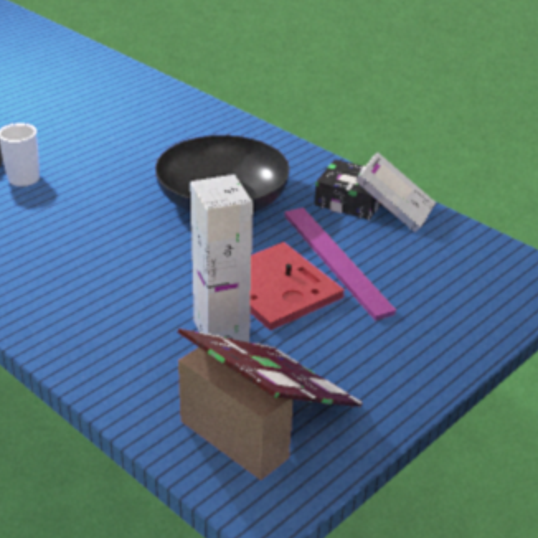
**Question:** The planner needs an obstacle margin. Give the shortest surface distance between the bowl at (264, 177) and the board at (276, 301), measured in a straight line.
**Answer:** 6 centimetres

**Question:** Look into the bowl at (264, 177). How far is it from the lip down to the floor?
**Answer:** 5 centimetres

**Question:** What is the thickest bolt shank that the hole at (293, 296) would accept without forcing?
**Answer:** 3 centimetres

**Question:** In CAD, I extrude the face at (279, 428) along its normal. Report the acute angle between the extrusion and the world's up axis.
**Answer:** 90°

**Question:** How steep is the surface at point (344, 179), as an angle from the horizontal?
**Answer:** 1°

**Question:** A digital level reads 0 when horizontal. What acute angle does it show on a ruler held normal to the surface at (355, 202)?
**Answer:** 1°

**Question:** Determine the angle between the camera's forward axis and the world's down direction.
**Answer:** 54°

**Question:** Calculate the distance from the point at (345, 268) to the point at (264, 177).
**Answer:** 23 centimetres

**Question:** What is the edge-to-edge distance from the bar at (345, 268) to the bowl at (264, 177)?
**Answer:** 2 centimetres

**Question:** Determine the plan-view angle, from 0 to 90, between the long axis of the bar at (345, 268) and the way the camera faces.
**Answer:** 26°

